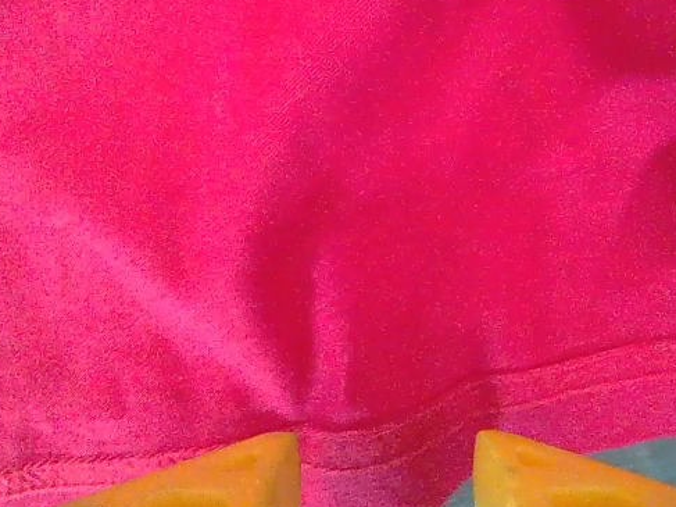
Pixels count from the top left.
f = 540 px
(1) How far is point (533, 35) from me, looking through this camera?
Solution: 0.090 meters
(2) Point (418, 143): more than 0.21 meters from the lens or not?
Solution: nope
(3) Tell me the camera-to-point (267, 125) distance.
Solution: 0.099 meters
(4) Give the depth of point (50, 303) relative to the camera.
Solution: 0.114 meters
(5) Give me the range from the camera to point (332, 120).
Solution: 0.098 meters
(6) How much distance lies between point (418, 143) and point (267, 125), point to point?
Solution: 0.027 meters
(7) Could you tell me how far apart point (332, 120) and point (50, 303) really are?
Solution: 0.068 meters
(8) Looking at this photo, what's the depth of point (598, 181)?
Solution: 0.093 meters
